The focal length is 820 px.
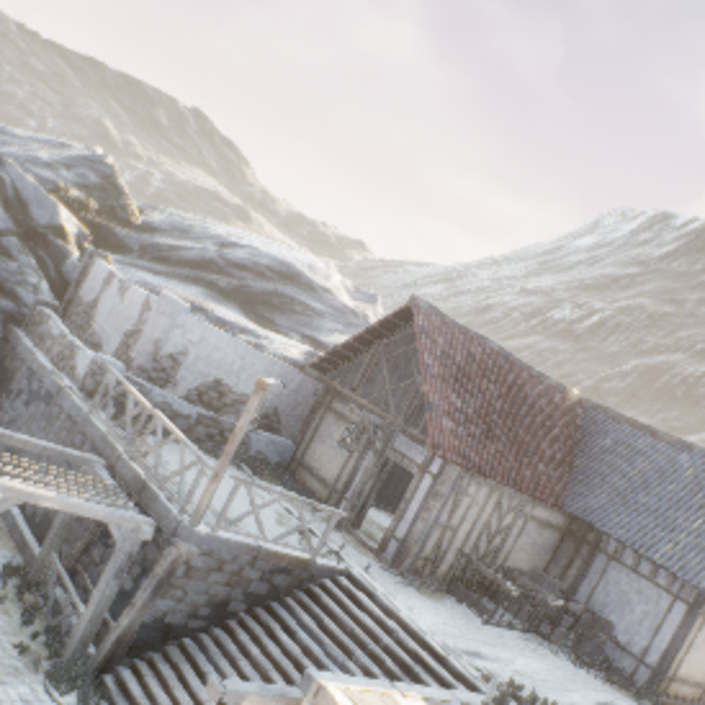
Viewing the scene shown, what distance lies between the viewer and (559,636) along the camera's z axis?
64.9 ft

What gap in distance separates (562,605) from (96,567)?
10809mm

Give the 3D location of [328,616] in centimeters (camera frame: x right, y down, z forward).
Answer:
(-48, 530, 1598)

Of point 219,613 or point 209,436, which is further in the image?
point 209,436

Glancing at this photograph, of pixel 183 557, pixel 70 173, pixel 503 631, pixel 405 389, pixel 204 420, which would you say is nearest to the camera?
pixel 183 557

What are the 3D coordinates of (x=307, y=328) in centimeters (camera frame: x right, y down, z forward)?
(-193, -87, 3603)

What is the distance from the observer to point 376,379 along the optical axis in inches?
844

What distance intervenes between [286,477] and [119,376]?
5.78 metres

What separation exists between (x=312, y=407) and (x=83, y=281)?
8.53 m

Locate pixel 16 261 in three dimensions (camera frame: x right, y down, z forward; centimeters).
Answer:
(-1078, -278, 2694)

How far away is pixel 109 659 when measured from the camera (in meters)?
14.6

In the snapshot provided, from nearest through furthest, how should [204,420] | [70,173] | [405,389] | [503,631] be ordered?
[503,631]
[405,389]
[204,420]
[70,173]

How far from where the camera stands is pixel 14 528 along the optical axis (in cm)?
1893

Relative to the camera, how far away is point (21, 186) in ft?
94.0

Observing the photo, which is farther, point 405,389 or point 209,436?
point 209,436

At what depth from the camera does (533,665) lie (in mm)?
16968

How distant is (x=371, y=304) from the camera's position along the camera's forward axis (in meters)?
41.4

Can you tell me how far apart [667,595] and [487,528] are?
4.61 metres

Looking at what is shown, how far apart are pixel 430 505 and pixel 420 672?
202 inches

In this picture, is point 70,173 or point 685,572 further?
point 70,173

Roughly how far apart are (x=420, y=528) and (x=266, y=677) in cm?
571

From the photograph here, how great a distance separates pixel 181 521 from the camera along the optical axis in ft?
49.0

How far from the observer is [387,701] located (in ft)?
37.7
